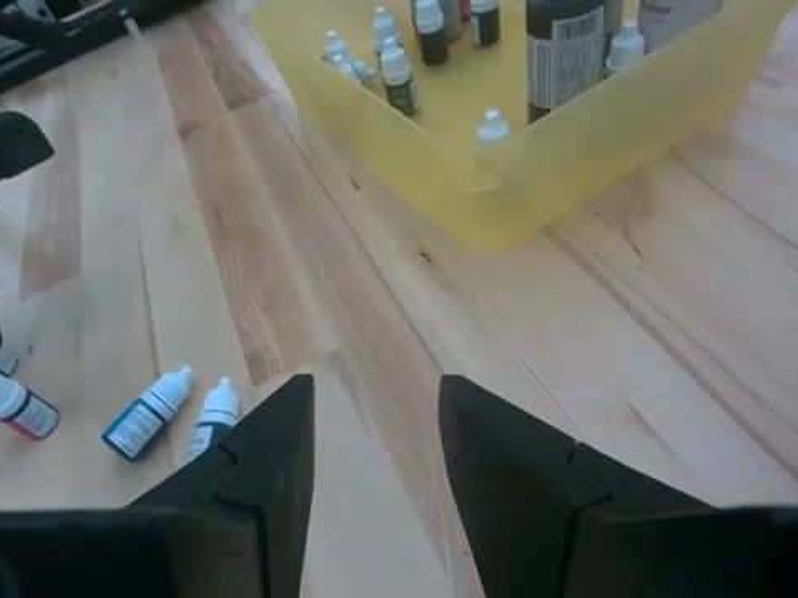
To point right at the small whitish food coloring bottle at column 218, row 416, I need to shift 56 mm left and 69 mm down.
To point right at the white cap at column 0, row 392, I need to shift 160 mm left and 70 mm down.
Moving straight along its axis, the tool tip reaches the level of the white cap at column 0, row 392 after 120 mm.
